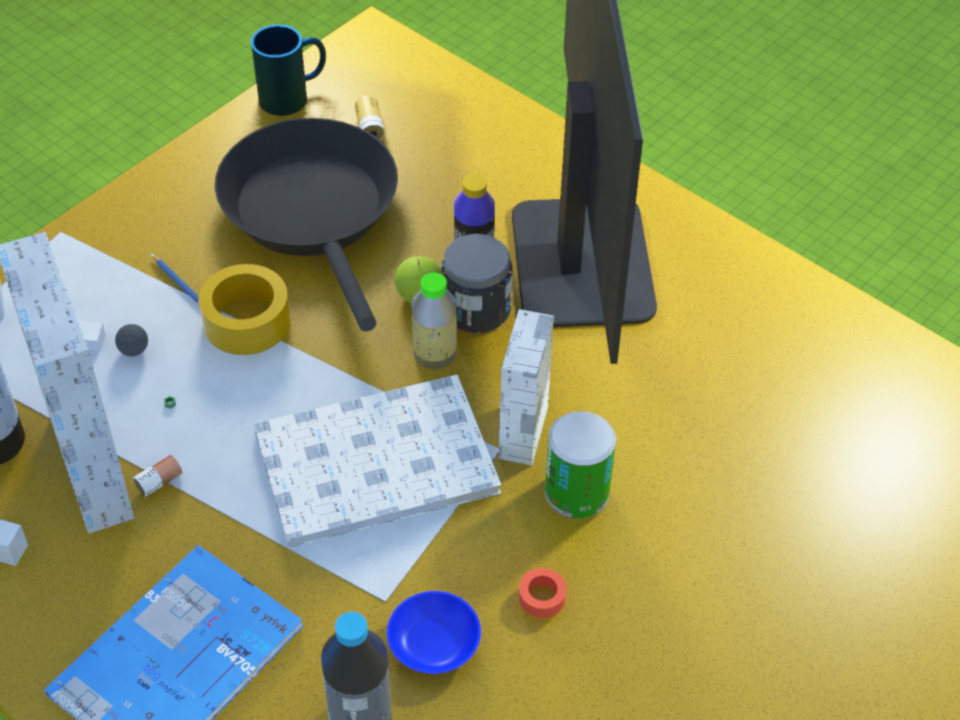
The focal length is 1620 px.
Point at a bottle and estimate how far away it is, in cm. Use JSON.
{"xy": [434, 323], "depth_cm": 191.0}
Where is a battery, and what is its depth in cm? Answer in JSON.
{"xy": [369, 116], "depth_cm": 221.9}
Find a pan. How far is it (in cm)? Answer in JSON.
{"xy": [309, 192], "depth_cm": 216.4}
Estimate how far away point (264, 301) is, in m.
2.04
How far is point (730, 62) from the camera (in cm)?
330.6
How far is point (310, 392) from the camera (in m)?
1.95
